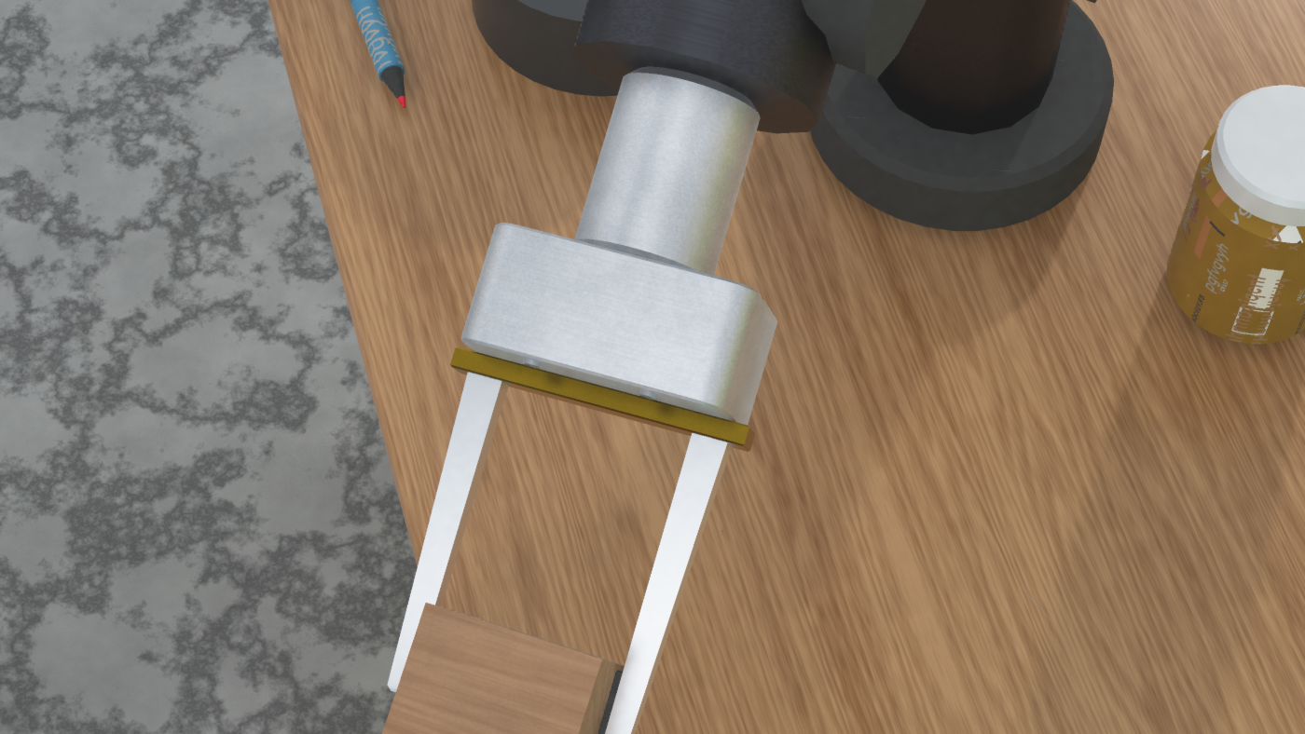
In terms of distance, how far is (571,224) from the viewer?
1.029 meters

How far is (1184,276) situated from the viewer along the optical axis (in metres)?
0.990

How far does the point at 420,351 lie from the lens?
39.14 inches

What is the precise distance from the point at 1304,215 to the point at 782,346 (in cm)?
20.9

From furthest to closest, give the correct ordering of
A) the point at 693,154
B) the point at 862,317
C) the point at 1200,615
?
the point at 862,317 → the point at 1200,615 → the point at 693,154

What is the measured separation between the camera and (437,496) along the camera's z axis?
702 millimetres

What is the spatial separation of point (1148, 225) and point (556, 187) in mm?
247

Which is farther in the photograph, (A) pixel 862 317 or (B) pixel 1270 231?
(A) pixel 862 317

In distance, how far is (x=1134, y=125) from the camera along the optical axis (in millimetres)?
1062

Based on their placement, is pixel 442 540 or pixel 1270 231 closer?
pixel 442 540

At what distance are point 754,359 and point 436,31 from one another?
43.1 centimetres

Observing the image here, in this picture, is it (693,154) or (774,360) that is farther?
(774,360)

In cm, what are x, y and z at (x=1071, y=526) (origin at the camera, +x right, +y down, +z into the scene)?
(16.1, 6.1, 95.5)

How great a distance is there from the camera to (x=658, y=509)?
3.138 ft

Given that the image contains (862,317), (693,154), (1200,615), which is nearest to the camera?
(693,154)

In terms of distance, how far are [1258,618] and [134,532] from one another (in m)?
0.948

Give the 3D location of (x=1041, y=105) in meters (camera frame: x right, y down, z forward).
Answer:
(0.160, -0.107, 1.022)

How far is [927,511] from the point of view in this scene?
95.8cm

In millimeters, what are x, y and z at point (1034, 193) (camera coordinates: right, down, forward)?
(155, -71, 1013)

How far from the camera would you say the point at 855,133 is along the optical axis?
1.013 m

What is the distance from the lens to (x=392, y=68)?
1.060m

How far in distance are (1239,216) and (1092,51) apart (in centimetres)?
12.9

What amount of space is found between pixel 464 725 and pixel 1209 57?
0.557m
